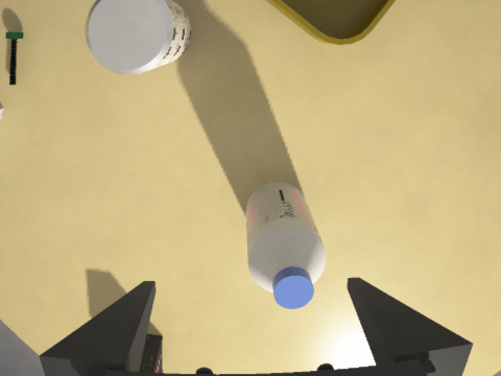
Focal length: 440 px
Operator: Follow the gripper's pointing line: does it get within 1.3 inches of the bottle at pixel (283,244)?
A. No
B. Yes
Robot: A. No
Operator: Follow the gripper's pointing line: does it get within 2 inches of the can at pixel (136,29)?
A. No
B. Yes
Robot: A. No
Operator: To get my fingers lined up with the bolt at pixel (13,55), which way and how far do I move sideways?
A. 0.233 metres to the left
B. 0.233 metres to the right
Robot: A. 0.233 metres to the left
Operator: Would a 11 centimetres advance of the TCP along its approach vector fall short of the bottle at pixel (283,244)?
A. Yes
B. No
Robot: A. Yes
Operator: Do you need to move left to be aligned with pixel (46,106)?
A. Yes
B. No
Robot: A. Yes
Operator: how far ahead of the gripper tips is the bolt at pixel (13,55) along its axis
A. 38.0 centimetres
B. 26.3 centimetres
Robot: B. 26.3 centimetres
